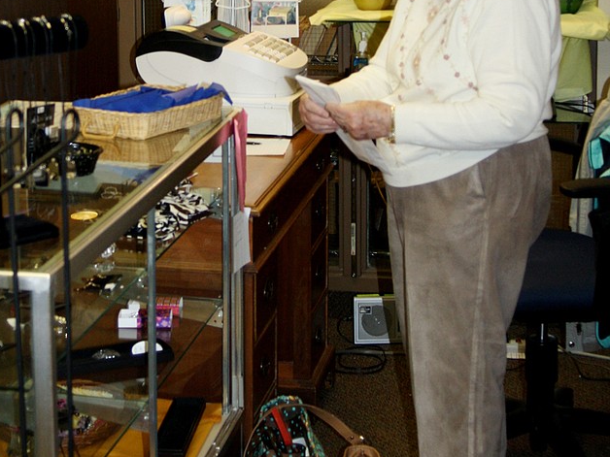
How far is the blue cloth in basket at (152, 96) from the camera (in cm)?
229.7
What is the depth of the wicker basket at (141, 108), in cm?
217.2
